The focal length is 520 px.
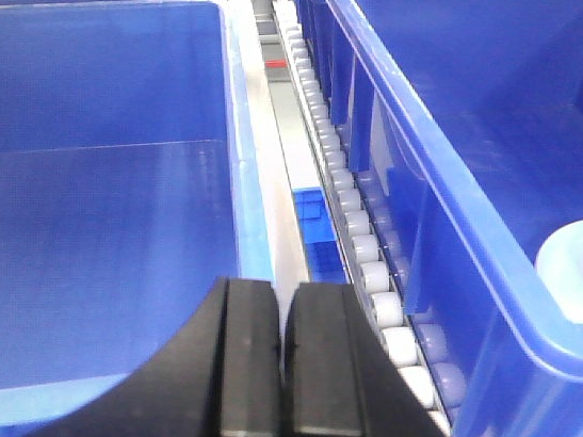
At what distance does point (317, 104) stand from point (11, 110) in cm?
36.7

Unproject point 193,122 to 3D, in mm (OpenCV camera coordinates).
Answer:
(-109, -107, 576)

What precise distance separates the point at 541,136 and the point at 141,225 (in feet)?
1.527

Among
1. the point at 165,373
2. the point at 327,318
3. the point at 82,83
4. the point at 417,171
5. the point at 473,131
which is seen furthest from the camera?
the point at 473,131

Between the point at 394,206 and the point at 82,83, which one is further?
the point at 82,83

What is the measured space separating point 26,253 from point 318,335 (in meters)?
0.440

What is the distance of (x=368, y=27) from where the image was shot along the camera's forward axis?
0.452 meters

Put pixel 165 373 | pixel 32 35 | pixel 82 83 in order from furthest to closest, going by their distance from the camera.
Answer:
1. pixel 82 83
2. pixel 32 35
3. pixel 165 373

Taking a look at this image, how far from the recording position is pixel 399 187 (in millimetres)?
407

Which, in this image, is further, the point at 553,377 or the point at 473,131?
the point at 473,131

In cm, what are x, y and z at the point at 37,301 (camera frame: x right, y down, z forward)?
(-20.7, 6.7, 42.6)

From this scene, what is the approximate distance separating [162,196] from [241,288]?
42.6cm

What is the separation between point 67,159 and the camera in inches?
22.22

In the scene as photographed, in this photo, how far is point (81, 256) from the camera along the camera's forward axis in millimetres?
464

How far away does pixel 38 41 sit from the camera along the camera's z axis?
49.6cm

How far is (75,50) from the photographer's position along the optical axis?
508 mm

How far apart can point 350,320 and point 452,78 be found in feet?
1.953

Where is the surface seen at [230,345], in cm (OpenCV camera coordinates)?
(-1.1, 2.3, 9.5)

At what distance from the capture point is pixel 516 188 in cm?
56.0

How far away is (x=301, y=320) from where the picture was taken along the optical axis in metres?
0.102

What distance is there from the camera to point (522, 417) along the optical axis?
0.874ft

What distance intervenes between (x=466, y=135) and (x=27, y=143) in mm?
499

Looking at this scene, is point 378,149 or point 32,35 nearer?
point 378,149
